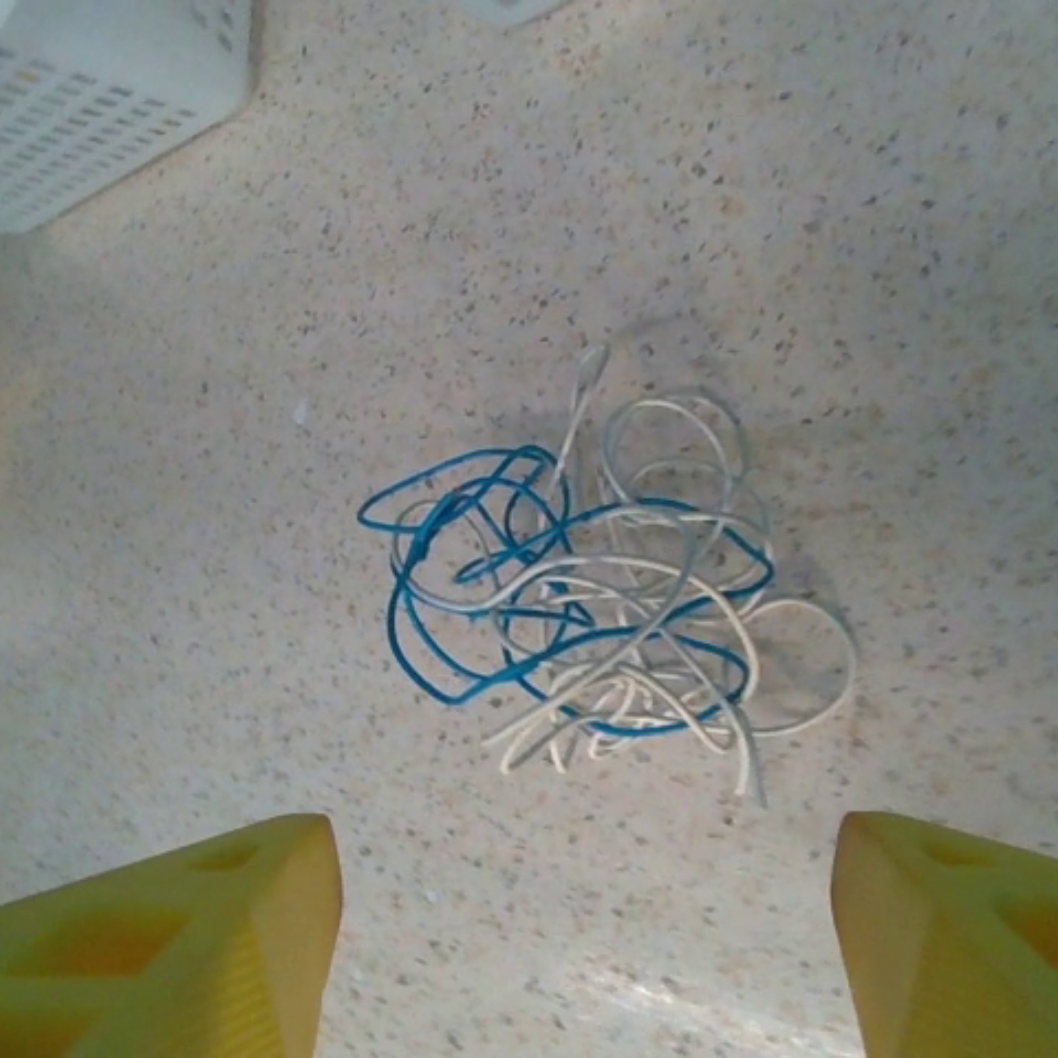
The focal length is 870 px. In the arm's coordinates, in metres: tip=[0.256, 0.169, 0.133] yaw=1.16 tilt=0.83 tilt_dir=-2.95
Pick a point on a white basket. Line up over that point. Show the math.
White basket: at (12, 109)
Going straight down, the gripper lands at: (874, 777)
Error right in the picture ≈ -0.269 m
Error up in the picture ≈ 0.234 m
Picture right, in the arm's axes = (cos(yaw), sin(yaw)) = (cos(1.16), sin(1.16)) = (0.399, 0.917)
Picture up, in the arm's axes = (-sin(yaw), cos(yaw)) = (-0.917, 0.399)
Move = error right × picture right + error up × picture up = -0.269 × (0.399, 0.917) + 0.234 × (-0.917, 0.399) = (-0.322, -0.153) m
New position = tip + move = (0.256, 0.169) + (-0.322, -0.153) = (-0.066, 0.016) m
Length of the move = √((-0.322)² + (-0.153)²) = 0.357 m
Lined up to begin with (within 0.02 m)? 0.357 ≥ 0.02, so no
